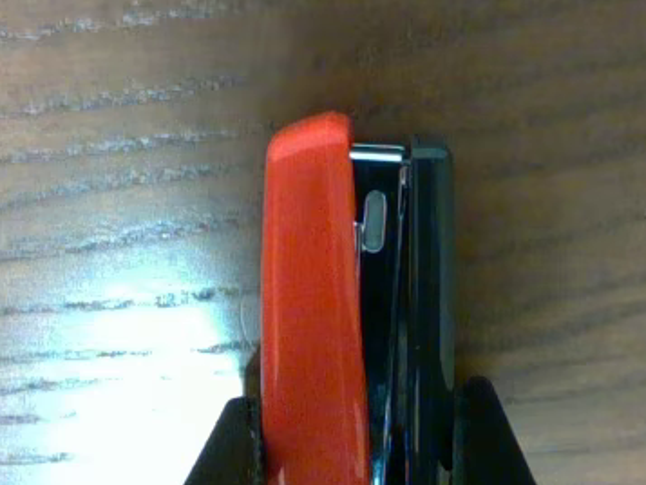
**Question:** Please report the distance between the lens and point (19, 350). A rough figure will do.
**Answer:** Approx. 10 cm.

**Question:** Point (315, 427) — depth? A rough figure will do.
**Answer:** Approx. 7 cm.

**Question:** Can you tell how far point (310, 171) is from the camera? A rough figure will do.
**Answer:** Approx. 7 cm.

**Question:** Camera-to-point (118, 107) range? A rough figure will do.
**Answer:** Approx. 9 cm.

